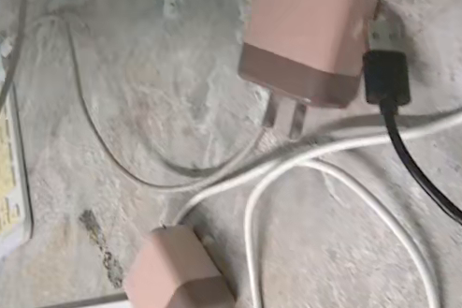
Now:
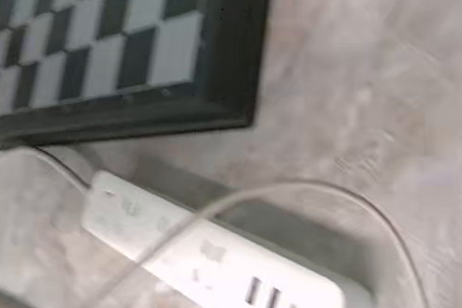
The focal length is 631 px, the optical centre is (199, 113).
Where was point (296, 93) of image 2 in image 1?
out of view
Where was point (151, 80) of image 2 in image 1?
out of view
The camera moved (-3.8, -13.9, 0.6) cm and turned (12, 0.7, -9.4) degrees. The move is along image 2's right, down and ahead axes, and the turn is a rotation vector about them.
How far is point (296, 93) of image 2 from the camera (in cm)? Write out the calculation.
In image 1: out of view, so can't triangulate
Depth ≈ 35.7 cm
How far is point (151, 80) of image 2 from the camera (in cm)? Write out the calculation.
In image 1: out of view, so can't triangulate
Depth ≈ 40.0 cm
